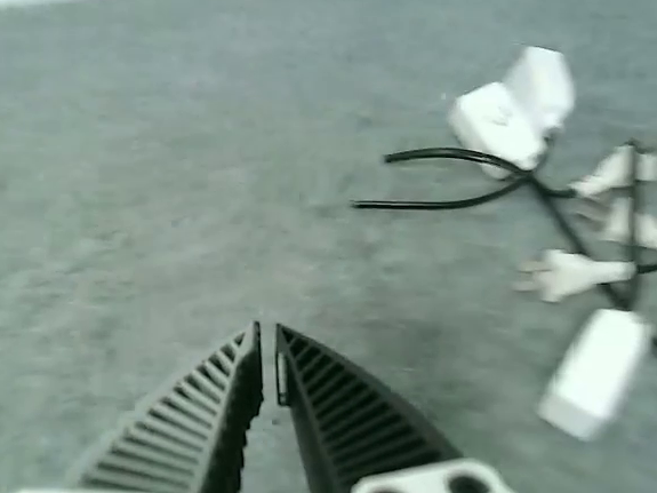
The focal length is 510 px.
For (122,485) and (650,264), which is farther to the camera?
(650,264)

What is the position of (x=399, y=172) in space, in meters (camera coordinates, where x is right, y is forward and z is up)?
(0.040, 0.295, 0.042)

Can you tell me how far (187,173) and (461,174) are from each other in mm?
156

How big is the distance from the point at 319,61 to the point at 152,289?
0.19 meters

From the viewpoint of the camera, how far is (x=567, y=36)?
35.8 cm

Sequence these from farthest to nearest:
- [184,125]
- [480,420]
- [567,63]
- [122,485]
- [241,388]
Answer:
[567,63] → [184,125] → [480,420] → [241,388] → [122,485]

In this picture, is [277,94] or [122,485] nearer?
[122,485]

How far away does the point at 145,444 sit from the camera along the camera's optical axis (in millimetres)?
84

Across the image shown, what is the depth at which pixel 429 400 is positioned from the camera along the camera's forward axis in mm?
227

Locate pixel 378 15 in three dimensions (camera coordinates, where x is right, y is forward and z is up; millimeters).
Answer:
(36, 372, 165)

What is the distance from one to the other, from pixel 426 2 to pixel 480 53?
6.5 cm

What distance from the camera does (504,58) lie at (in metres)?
0.35

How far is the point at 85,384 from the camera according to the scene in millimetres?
230

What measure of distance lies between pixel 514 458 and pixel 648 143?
7.99 inches

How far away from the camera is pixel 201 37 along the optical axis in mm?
361

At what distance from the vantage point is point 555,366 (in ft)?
0.77

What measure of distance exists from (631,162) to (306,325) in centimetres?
19.5

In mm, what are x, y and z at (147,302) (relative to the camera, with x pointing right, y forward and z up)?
(-89, 252, -28)

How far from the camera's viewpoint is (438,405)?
22.6 centimetres

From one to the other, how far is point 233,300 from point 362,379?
6.28 inches

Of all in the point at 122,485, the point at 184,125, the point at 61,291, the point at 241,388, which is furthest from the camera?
the point at 184,125

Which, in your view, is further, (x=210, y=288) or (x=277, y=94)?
(x=277, y=94)

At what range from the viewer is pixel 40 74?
34.0cm
